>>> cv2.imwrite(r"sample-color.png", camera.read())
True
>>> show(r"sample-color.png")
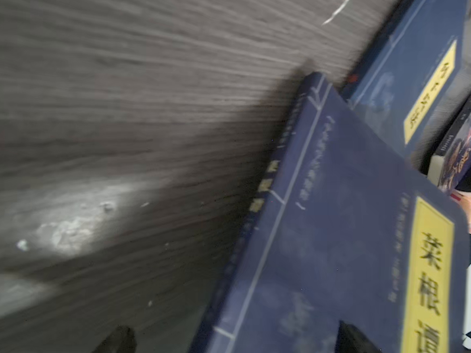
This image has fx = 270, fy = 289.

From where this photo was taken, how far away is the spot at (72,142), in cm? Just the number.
7.6
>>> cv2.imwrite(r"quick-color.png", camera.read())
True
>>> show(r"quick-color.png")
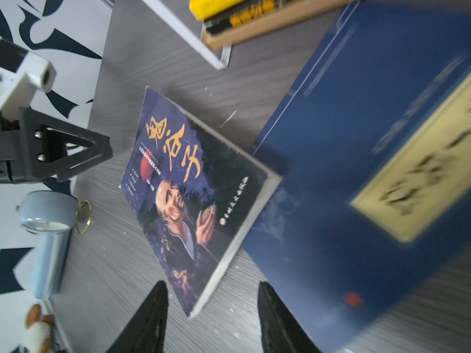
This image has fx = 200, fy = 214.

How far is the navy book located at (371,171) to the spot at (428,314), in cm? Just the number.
7.1
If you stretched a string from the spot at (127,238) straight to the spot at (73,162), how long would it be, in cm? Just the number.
13.4
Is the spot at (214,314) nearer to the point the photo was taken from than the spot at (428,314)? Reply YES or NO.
NO.
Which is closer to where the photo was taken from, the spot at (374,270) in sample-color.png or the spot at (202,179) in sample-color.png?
spot at (202,179) in sample-color.png
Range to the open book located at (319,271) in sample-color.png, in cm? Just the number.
12.1
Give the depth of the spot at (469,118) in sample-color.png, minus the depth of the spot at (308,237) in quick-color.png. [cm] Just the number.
27.6
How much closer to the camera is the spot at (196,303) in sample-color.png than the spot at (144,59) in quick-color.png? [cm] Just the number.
20.7
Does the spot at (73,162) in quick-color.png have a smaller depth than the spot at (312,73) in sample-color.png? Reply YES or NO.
NO.
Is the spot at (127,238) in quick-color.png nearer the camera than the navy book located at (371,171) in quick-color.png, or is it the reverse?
navy book located at (371,171) in quick-color.png
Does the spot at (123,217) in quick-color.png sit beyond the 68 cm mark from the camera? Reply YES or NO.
NO.
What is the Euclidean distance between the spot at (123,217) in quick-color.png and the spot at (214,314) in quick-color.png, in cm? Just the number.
20.4
